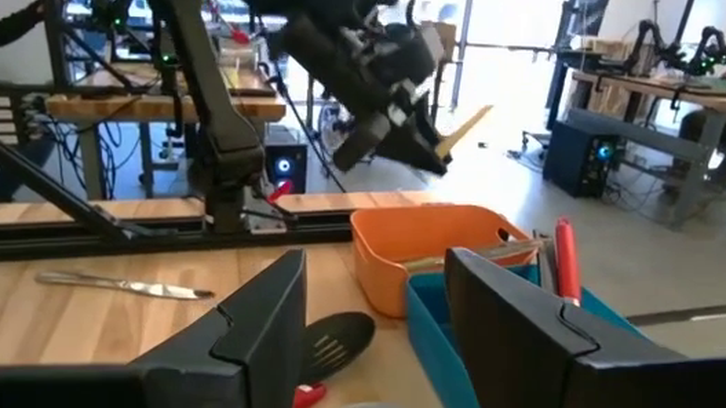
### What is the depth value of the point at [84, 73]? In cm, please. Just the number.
176.0

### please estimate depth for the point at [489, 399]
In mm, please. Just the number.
87

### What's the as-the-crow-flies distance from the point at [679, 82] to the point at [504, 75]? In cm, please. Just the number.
191.9

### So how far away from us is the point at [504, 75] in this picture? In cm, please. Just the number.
492.7

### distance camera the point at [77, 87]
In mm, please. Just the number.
1504

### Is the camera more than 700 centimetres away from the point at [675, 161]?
no

